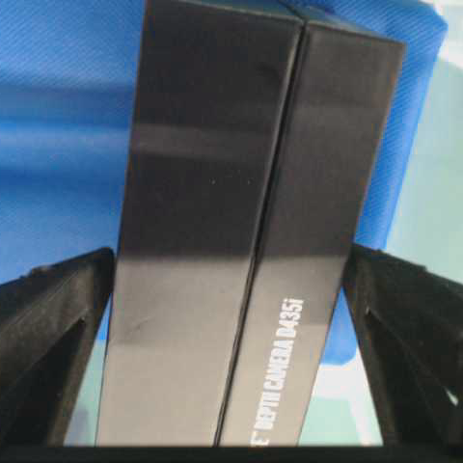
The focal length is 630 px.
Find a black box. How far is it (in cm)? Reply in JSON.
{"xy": [346, 71], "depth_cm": 13.1}
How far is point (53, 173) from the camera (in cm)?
25.4
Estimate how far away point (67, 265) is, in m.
0.134
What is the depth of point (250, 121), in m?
0.134
